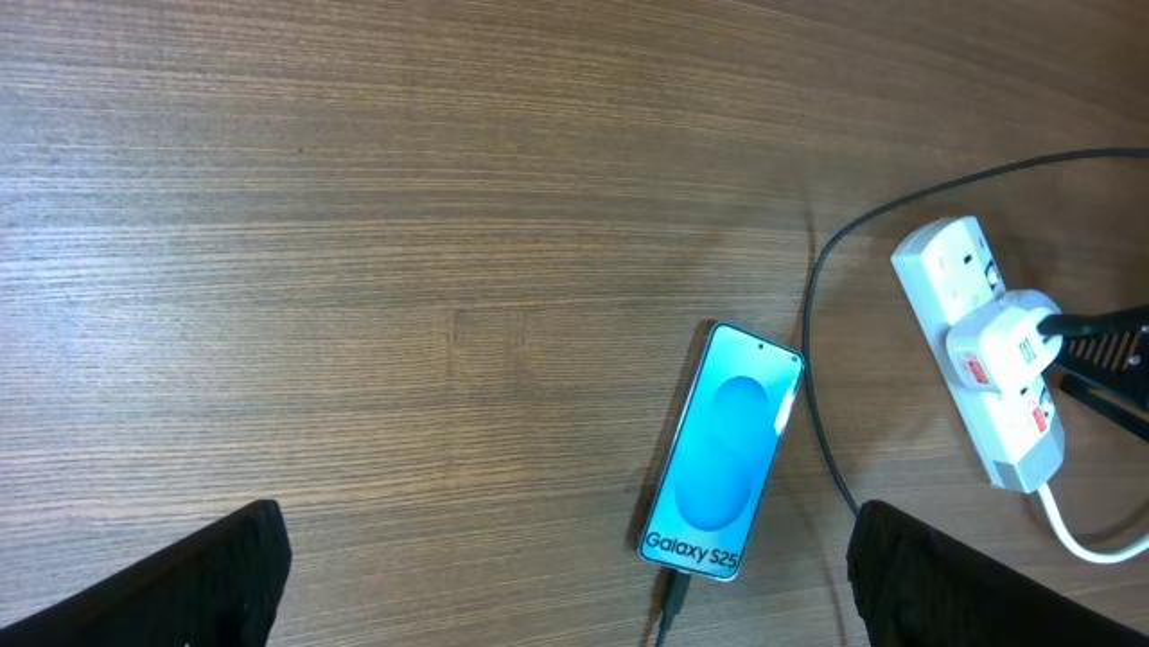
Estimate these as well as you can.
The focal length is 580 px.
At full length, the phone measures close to 5.7 inches.
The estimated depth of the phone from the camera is 13.8 inches.
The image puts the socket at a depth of 14.8 inches.
